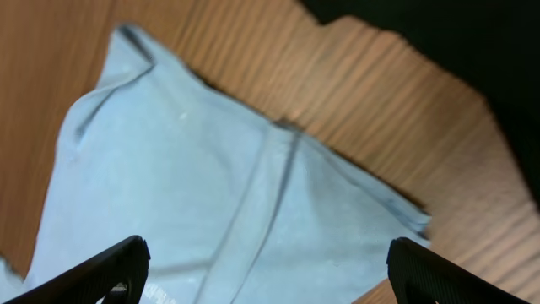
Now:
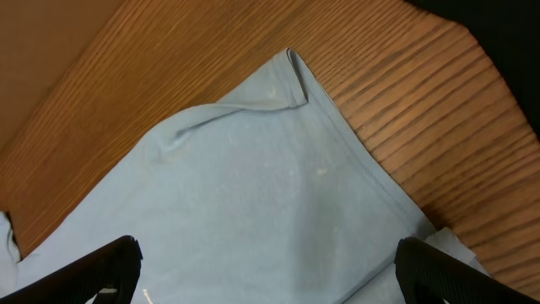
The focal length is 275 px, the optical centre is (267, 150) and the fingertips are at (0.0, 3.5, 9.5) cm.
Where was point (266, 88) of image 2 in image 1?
[121, 65]
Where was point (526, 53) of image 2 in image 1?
out of view
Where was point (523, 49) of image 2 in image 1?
out of view
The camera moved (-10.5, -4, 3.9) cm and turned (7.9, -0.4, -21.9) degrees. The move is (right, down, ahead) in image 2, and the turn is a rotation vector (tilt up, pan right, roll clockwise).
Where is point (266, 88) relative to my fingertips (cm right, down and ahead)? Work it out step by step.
In image 1: (121, 65)
Lens distortion: small
Corrected for the turn = (121, 65) rotated by (-7.9, 0.4, 21.9) degrees = (163, 59)
Parallax in x = 163 - 266 = -103 px
Pixels from centre = 163 - 267 = -104 px
Depth = (focal length * move right - pixels from centre * move ahead) / parallax = (275 * (-10.5) - (-104) * 3.9) / (-103) = (-2887.5 - (-405.6)) / (-103) = -2481.9 / (-103) = 24.1 cm
Right of the camera = (x - centre x) * depth / focal length = (266 - 267) * 24.1 / 275 = -0.1 cm
Down from the camera = (y - centre y) * depth / focal length = (88 - 150) * 24.1 / 275 = -5.4 cm
Offset = (right, down, depth) - fingertips = (-0.1, -5.4, 24.1) - (0.0, 3.5, 9.5) = (-0.1, -8.9, 14.6) cm
Between the fingers? no
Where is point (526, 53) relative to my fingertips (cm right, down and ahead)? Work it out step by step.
In image 1: out of view, so can't triangulate
Depth by eye: about 16.7 cm
Right of the camera: about 15.9 cm
Down from the camera: about -6.0 cm
Offset = (right, down, depth) - fingertips = (15.9, -6.0, 16.7) - (0.0, 3.5, 9.5) = (15.9, -9.5, 7.2) cm
Between the fingers? no
